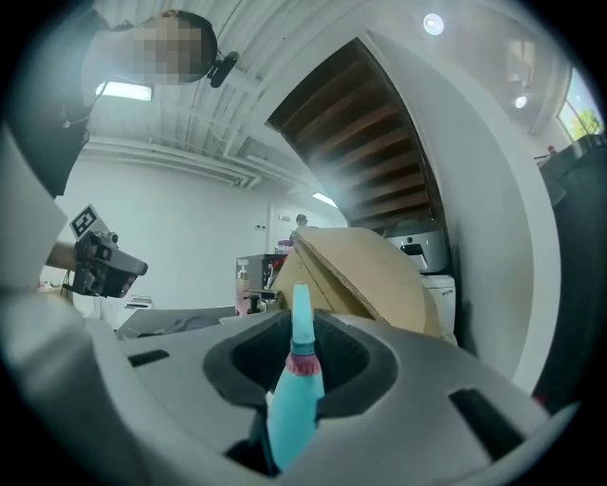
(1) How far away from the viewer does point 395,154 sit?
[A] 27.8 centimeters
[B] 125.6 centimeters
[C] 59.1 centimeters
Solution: [B]
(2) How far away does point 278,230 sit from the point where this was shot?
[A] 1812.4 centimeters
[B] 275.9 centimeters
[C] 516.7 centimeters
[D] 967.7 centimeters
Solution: [B]
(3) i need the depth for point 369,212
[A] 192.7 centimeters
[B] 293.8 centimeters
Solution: [A]
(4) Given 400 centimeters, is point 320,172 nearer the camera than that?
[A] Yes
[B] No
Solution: [A]
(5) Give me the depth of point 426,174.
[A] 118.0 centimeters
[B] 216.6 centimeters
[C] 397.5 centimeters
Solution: [A]
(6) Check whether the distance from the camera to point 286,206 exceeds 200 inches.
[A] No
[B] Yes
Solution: [A]
